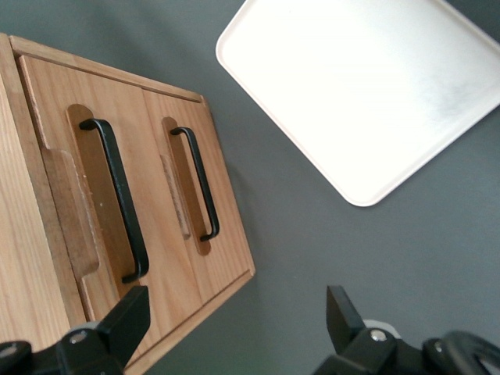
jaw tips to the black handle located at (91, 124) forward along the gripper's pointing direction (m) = 0.16
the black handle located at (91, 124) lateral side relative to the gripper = left
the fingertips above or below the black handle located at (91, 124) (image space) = below
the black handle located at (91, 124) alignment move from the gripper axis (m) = left 0.15, up 0.10
